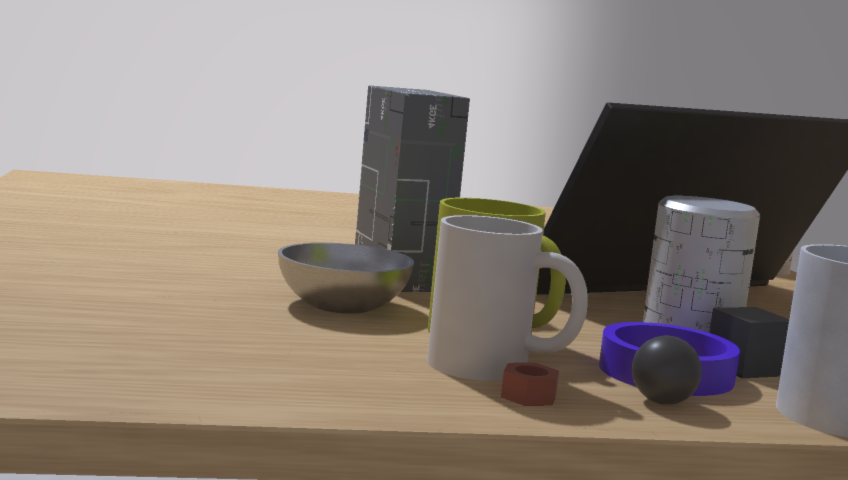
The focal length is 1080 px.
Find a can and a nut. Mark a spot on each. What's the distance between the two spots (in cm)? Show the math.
Can: pixel (699, 260), depth ≈ 78.6 cm
Nut: pixel (530, 384), depth ≈ 64.9 cm
Offset in the image plane ≈ 15.4 cm
Depth offset = 78.6 - 64.9 = 13.7 cm
Total distance = √(offset in the image plane² + depth offset²) = √(15.4² + 13.7²) = 20.6 cm
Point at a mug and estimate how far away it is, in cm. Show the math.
Position in the image: (493, 297)
Opposite edges: (502, 380), (518, 221)
Apparent size = √((518 - 502)² + (380 - 221)²) = 160 px
Physical size ≈ 11.0 cm
Depth = focal length · physical size / apparent size = 1080 · 11.0 / 160 = 74.2 cm
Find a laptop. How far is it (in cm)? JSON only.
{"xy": [696, 164], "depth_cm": 91.9}
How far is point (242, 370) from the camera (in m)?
0.667
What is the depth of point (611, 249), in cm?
95.2
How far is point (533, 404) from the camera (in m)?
0.652
